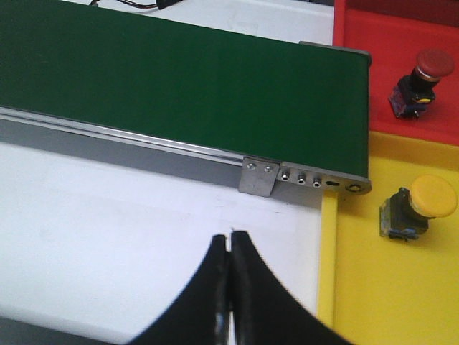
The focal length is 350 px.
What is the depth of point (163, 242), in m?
0.342
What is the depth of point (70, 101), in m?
0.332
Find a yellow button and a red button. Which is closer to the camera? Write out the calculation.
Yellow button: pixel (434, 198), depth ≈ 29.4 cm
Red button: pixel (435, 62), depth ≈ 36.8 cm
Depths: 29.4 < 36.8
Answer: yellow button
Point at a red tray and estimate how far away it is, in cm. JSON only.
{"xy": [392, 29], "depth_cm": 50.8}
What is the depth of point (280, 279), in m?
0.331
